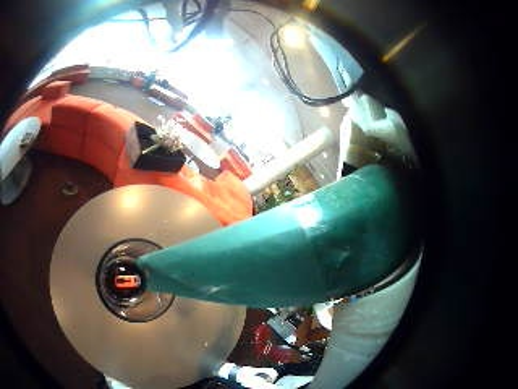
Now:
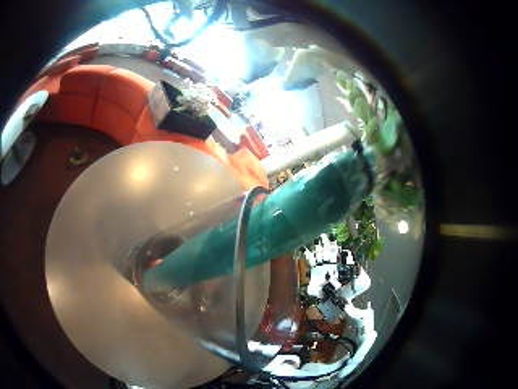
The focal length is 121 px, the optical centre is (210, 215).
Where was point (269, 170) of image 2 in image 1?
[253, 189]
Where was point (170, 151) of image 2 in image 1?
[137, 193]
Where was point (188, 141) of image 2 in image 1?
[161, 177]
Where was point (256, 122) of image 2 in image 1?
[239, 143]
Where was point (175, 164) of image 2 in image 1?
[141, 204]
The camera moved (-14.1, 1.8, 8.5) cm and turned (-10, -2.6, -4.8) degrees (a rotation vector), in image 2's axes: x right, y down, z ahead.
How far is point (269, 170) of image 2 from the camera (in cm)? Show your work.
Match in image 1: (253, 189)
Lens distortion: too large to triangulate
Depth by eye ≈ 276.1 cm
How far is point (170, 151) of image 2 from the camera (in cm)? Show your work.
Match in image 1: (137, 193)
Lens distortion: too large to triangulate
Depth by eye ≈ 36.1 cm
